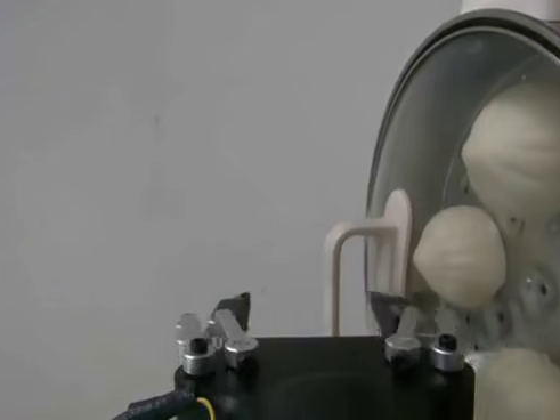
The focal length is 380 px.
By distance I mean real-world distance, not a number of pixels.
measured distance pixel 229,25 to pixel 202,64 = 0.059 m.
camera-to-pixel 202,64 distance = 0.486 m.
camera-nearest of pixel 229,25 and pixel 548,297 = Pixel 548,297.
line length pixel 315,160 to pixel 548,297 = 0.325 m.
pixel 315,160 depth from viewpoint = 0.501 m.
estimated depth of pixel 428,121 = 0.277 m.
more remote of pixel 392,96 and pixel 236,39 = Pixel 236,39.
